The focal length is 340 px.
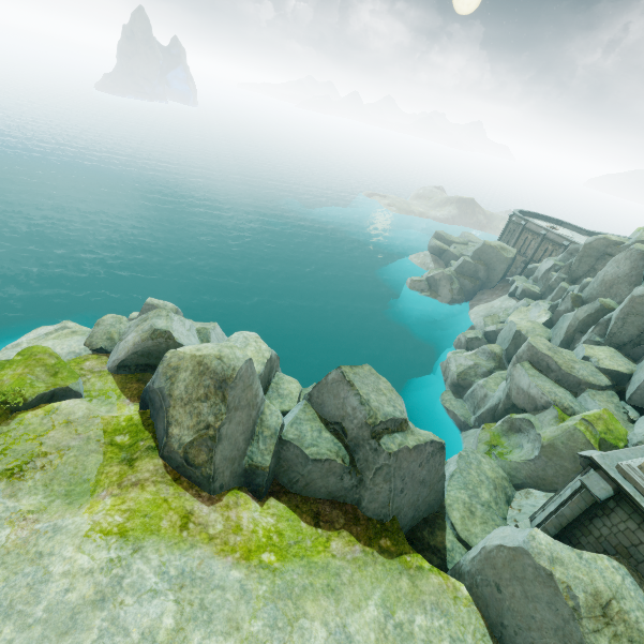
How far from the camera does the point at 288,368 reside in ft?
168

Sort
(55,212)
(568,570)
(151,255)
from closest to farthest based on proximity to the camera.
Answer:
(568,570), (151,255), (55,212)

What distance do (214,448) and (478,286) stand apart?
45.3 meters

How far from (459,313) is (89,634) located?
4765 cm

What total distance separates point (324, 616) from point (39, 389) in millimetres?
13459

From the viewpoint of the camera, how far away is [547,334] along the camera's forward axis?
3033 centimetres

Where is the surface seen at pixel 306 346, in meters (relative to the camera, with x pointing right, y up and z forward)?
(-2.59, -4.15, 58.00)

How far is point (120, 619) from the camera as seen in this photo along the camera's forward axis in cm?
864

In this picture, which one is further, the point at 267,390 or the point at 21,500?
the point at 267,390

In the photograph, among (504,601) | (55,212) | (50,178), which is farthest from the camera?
(50,178)

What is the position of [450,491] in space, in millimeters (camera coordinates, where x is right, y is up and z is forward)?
(6806, -8979, 18461)

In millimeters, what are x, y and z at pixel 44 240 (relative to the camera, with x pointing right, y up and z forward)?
(-44638, 13097, 54108)

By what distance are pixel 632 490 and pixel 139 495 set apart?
57.0 ft

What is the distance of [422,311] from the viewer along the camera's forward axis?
155 ft

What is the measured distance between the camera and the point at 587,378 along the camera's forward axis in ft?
72.2

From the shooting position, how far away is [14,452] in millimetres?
11835

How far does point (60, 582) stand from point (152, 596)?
7.75 ft

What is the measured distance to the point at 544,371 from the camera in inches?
910

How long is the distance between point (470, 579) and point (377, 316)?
127ft

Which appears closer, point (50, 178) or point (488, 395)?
point (488, 395)

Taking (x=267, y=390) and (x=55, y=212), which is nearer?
(x=267, y=390)

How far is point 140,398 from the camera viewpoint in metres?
14.9

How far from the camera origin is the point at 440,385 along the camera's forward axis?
3226 centimetres
